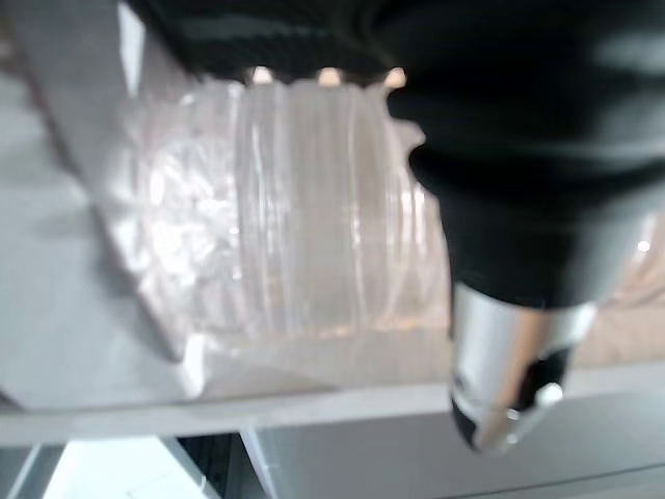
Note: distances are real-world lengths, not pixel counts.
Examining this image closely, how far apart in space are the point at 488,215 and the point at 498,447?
0.076m

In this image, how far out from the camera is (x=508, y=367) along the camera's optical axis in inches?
3.14

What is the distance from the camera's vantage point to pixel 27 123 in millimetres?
88

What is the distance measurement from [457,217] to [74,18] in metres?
0.110

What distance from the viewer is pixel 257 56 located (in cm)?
8.6

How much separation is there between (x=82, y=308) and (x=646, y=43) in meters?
0.161

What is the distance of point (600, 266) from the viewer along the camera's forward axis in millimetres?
63

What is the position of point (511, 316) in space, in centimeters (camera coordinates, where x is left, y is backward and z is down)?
(-3.8, -7.2, 1.1)

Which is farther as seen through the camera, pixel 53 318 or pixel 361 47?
pixel 53 318

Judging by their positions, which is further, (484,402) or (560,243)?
(484,402)

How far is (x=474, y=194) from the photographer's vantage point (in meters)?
0.061

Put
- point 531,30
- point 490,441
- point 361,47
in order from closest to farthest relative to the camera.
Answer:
point 531,30 < point 361,47 < point 490,441

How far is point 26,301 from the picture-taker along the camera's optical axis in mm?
110

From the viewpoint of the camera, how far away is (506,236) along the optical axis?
2.47 inches

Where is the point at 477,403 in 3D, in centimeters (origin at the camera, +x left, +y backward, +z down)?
(-3.8, -9.0, 3.8)

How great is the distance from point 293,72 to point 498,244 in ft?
0.239

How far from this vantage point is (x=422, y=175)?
0.070m

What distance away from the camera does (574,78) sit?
4.6 cm

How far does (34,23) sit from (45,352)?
10.7 centimetres

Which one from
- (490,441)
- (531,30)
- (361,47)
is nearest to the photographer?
(531,30)

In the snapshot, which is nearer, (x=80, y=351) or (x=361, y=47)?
(x=361, y=47)

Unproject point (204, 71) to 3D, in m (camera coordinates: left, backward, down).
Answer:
(0.040, -0.096, -0.058)

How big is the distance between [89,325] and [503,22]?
15.1 cm
